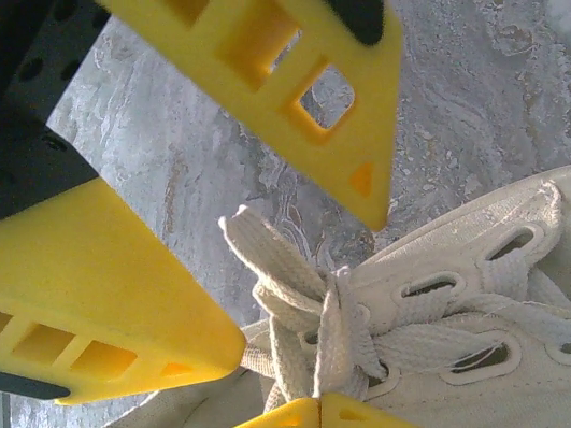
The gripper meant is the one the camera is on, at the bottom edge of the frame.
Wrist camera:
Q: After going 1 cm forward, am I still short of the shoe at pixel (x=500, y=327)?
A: yep
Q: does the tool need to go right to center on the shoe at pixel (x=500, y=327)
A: yep
